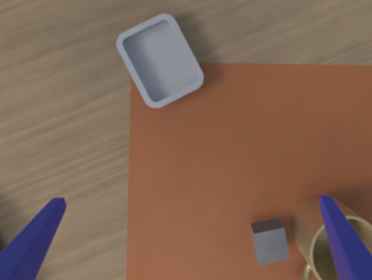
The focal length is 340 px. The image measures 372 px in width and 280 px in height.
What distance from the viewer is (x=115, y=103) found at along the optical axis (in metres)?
0.411

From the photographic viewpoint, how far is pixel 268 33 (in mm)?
388

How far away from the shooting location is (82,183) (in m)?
0.423

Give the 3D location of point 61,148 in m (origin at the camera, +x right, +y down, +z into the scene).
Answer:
(-0.140, 0.007, 0.421)

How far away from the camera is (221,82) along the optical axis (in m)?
0.398

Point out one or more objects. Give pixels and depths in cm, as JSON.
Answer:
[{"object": "mug", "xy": [305, 238], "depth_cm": 34.5}, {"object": "tray", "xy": [160, 61], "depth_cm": 39.8}, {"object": "cube", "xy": [269, 241], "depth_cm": 37.6}]

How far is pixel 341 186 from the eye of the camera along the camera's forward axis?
1.303 feet

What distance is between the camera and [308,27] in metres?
0.383

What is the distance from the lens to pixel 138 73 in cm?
39.5

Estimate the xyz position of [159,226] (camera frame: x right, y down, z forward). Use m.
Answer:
(-0.028, 0.098, 0.419)

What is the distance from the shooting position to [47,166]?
42.4 cm
